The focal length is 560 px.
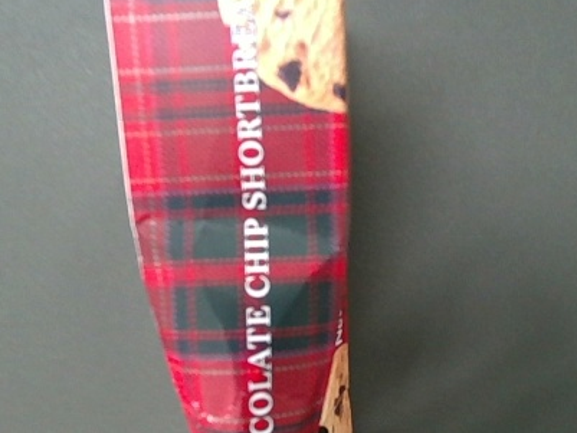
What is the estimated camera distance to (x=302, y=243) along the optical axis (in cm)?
8.4

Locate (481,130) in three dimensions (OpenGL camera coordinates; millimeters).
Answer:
(63, 28, -182)

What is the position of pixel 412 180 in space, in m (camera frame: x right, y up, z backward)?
(0.041, 0.012, -0.185)

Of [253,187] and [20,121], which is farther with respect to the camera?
[20,121]

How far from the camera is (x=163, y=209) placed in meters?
0.085

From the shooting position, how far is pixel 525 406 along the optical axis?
0.624 feet

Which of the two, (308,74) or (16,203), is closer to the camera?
(308,74)

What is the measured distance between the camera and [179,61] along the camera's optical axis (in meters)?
0.083

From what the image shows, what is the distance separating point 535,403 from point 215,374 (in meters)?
0.150

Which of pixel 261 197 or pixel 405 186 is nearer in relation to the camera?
pixel 261 197

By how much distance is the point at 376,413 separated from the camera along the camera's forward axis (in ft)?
0.634

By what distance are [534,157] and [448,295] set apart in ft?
0.176

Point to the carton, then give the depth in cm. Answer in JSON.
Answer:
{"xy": [248, 248], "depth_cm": 8.4}

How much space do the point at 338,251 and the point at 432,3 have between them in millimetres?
124

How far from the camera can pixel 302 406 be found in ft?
0.291

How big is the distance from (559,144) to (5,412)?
214 millimetres

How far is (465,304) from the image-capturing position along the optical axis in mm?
188

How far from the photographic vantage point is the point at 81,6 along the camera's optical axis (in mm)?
185
